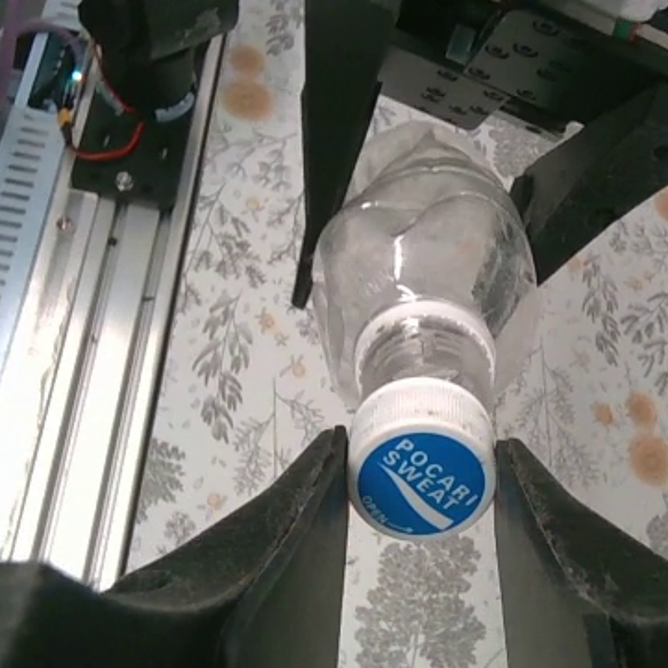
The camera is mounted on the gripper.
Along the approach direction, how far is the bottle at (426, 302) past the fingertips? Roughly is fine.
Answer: 4 cm
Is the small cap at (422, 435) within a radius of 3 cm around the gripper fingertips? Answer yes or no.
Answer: yes
